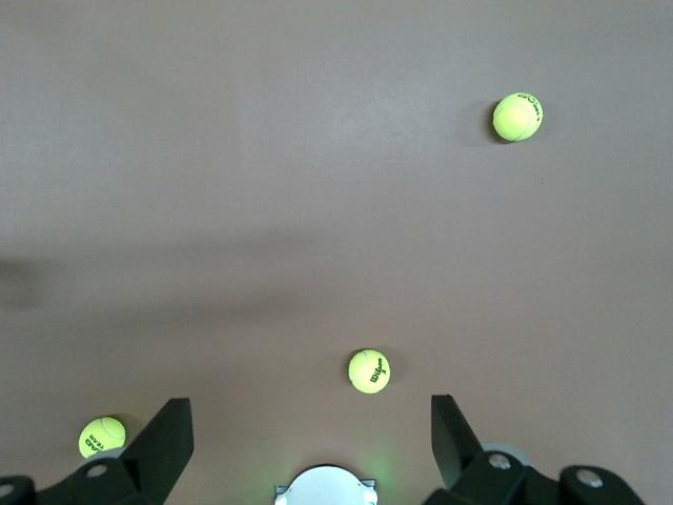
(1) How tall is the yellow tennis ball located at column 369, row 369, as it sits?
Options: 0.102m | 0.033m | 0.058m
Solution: 0.058m
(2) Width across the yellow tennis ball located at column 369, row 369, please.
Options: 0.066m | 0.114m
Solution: 0.066m
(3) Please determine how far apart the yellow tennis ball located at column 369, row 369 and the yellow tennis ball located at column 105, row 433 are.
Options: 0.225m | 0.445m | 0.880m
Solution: 0.445m
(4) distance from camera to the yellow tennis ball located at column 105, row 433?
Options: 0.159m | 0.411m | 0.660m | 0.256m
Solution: 0.660m
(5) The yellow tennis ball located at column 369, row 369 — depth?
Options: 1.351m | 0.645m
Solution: 0.645m
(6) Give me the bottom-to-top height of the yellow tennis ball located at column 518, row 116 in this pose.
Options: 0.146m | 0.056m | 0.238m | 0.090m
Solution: 0.056m
